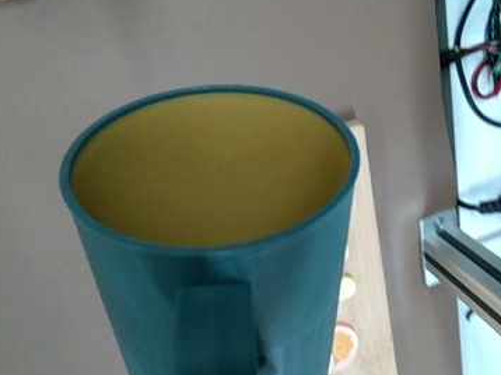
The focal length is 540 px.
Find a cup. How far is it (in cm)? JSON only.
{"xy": [207, 193], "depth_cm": 19.8}
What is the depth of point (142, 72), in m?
0.41
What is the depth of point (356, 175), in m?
0.14
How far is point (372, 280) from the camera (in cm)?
53.4
